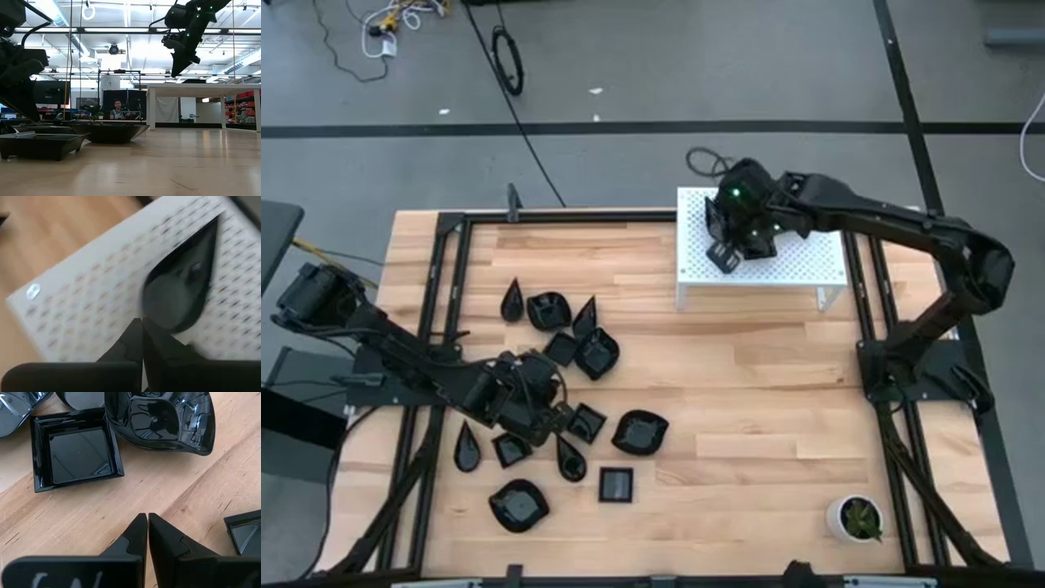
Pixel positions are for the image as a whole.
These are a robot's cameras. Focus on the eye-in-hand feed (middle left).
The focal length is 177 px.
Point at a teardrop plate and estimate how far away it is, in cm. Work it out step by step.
Location: (181, 285)
Endpoints: (158, 264), (210, 280)
Size in pixels = sqrt((210 - 158)^2 + (280 - 264)^2) = 54 px
Real size: about 4.7 cm
Depth = focal length * real size / size in pixels = 177 * 4.7 / 54 = 15.4 cm
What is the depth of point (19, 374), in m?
0.035
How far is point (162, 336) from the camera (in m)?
0.079
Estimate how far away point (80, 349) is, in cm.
14.2
